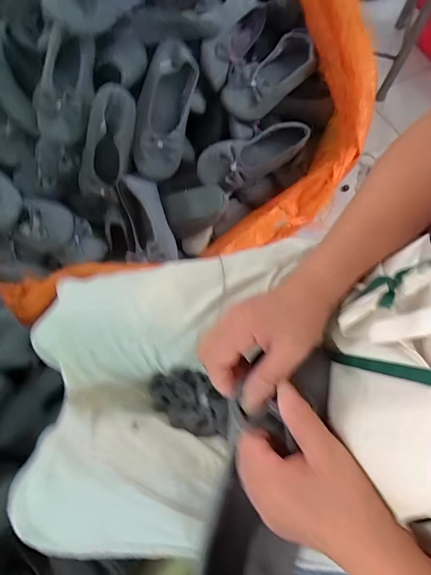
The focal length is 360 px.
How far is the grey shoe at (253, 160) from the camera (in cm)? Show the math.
Edges: (196, 171), (310, 135)
Actual size parallel to the image plane ≈ 23.7 cm
Size in pixels = √((310 − 196)² + (171 − 135)²) = 120 px
Distance = focal length × actual size ÷ size in pixels = 360 × 23.7 ÷ 120 = 71.1 cm
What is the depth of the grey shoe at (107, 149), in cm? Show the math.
Edges: (120, 84), (99, 198)
Actual size parallel to the image plane ≈ 21.2 cm
Size in pixels = √((120 − 99)² + (198 − 84)²) = 116 px
Distance = focal length × actual size ÷ size in pixels = 360 × 21.2 ÷ 116 = 65.8 cm
